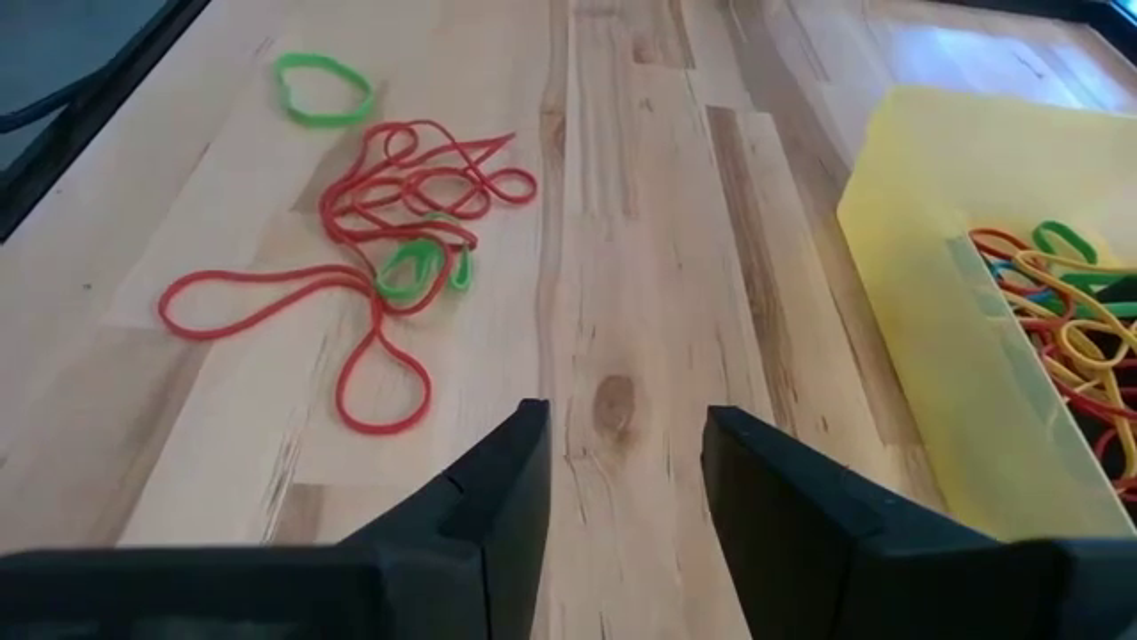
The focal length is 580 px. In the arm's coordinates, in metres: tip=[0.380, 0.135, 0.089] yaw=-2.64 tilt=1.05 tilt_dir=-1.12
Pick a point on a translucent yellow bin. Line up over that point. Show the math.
Translucent yellow bin: pixel (977, 160)
Spot straight below the gripper: (585, 572)
Gap right in the picture: about 0.209 m
Gap up in the picture: about 0.205 m
Picture right, in the arm's axes = (cos(yaw), sin(yaw)) = (cos(-2.64), sin(-2.64)) = (-0.877, -0.481)
Picture up, in the arm's axes = (-sin(yaw), cos(yaw)) = (0.481, -0.877)
Move = gap right * picture right + gap up * picture up = 0.209 * (-0.877, -0.481) + 0.205 * (0.481, -0.877) = (-0.085, -0.280) m
Target = tip + move = (0.380, 0.135) + (-0.085, -0.280) = (0.295, -0.145) m
Distance to move = sqrt((-0.085)^2 + (-0.280)^2) = 0.293 m
Lined up already (within 0.02 m)? 0.293 >= 0.02, so no
